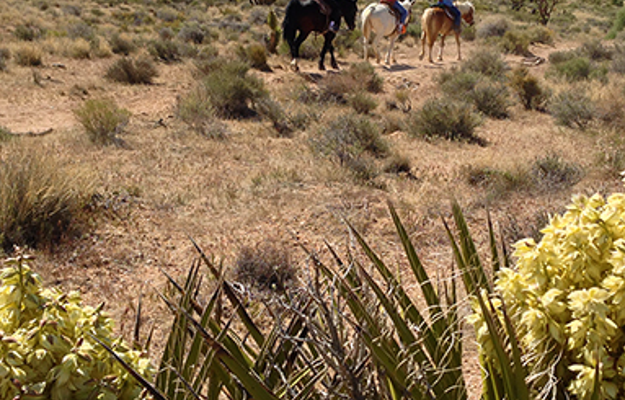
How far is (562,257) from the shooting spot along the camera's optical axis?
1822mm

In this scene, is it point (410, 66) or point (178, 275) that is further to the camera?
point (410, 66)

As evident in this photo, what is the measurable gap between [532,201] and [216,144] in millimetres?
4870

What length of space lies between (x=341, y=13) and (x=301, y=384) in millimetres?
16350

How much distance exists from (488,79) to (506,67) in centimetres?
285

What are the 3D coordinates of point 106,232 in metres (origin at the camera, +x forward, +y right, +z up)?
(6.47, -2.08, -0.33)

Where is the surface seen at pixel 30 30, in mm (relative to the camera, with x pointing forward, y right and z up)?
(18223, -7958, 4822)

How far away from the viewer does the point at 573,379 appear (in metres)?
1.84

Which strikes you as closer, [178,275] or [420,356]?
[420,356]

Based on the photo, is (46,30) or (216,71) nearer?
(216,71)

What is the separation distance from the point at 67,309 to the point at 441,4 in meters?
17.1

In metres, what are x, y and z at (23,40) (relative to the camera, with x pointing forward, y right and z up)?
(17.32, -7.73, 4.32)

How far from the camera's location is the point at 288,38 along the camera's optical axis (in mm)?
16105

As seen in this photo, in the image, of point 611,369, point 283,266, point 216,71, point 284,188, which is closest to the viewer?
point 611,369

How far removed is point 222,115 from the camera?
11633 mm

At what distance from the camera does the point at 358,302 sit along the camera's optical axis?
178 centimetres

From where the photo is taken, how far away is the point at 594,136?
10.1 m

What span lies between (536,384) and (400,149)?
7.78 metres

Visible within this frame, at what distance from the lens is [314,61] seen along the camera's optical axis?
17777 mm

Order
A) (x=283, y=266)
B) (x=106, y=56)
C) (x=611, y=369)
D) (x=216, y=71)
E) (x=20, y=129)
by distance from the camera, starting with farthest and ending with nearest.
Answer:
(x=106, y=56)
(x=216, y=71)
(x=20, y=129)
(x=283, y=266)
(x=611, y=369)

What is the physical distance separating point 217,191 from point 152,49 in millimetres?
10026

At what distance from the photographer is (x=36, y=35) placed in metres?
17.9

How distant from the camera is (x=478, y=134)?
421 inches
